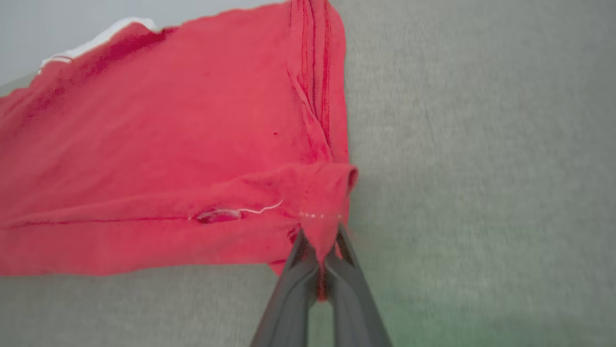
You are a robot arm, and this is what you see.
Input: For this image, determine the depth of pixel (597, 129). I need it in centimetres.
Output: I'd say 14.4 cm.
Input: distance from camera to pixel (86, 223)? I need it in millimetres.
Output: Looks like 181 mm.
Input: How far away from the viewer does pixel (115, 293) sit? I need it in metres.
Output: I'd say 0.166 m.
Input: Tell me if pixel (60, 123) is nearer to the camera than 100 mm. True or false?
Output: false
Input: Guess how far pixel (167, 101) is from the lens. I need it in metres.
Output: Pixel (167, 101) sits about 0.231 m away.
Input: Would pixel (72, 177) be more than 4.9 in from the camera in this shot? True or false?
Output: true
